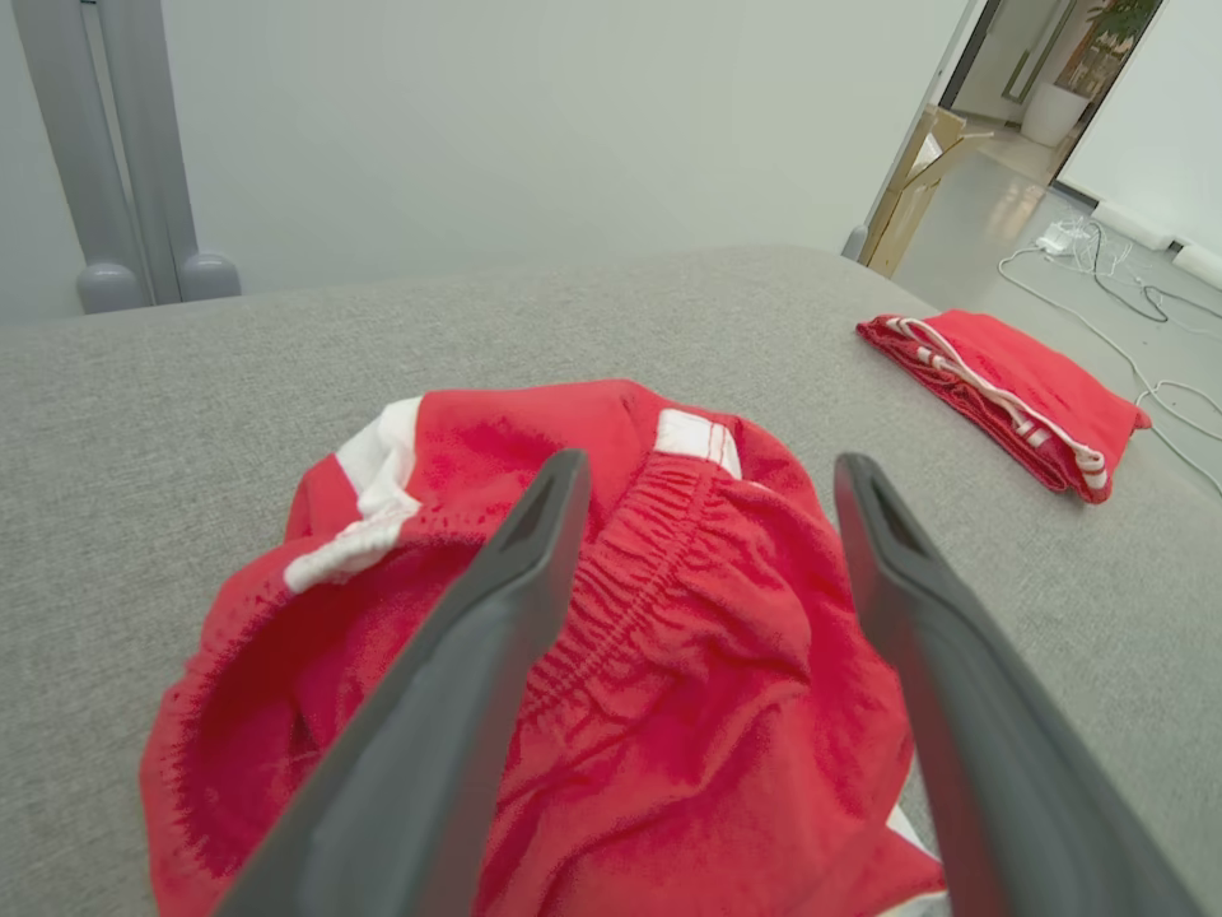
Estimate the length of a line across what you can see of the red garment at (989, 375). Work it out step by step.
Real span ≈ 16.2 cm
Endpoints: (907, 318), (1116, 463)
Apparent span = √((1116 − 907)² + (463 − 318)²) = 254 px
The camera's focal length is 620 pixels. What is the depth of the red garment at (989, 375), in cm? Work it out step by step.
Distance from the camera = focal length × real span / apparent span = 620 × 16.2 / 254 = 39.5 cm
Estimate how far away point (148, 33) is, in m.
0.395
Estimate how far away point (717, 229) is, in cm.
88.1
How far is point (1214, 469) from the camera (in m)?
1.552
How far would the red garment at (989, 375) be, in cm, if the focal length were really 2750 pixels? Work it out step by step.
Distance from the camera = focal length × real span / apparent span = 2750 × 16.2 / 254 = 175.4 cm
